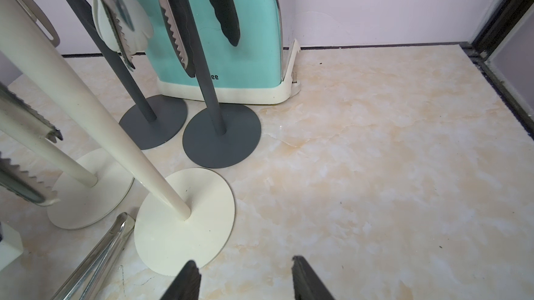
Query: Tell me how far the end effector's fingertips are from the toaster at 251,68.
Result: 29.2 centimetres
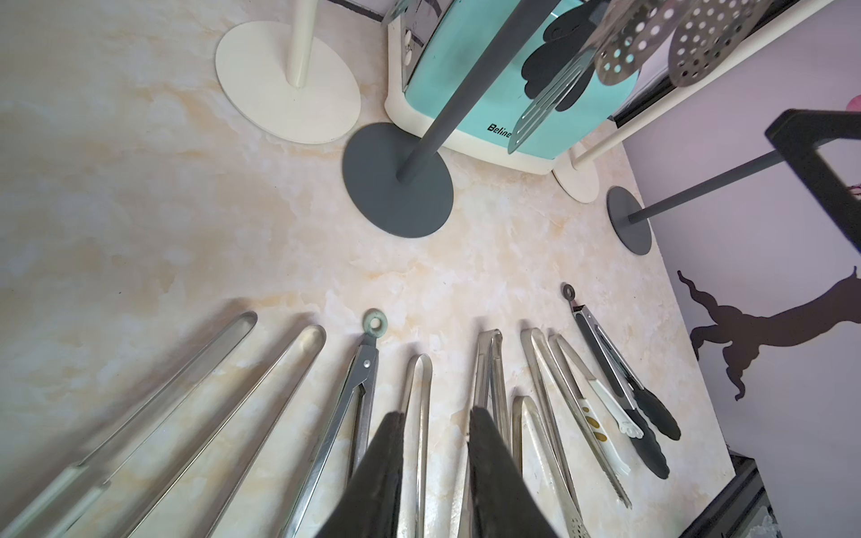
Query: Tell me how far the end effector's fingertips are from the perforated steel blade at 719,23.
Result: 23.6 centimetres
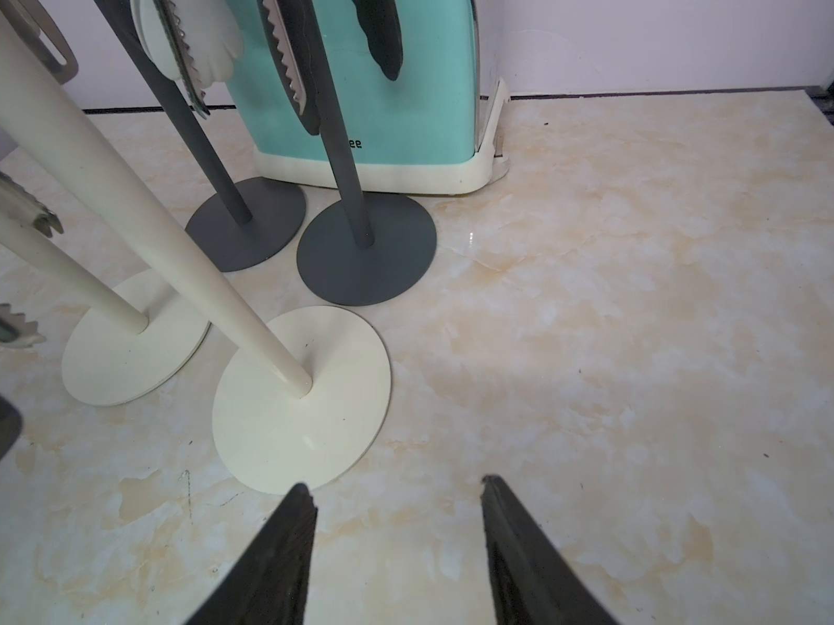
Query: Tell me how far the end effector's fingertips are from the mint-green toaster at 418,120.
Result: 28.8 centimetres
